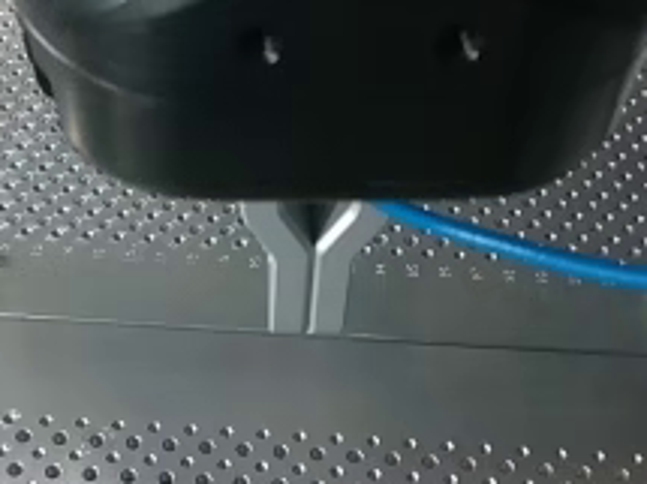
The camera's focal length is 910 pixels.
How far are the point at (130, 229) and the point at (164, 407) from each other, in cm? About 13.8 cm.
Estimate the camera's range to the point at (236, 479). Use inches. About 18.7 in.
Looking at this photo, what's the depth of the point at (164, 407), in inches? About 19.7 in.
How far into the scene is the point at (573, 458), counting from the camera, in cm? About 50.2 cm.
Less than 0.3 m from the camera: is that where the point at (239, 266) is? No.
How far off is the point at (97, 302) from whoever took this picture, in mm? About 544 mm.
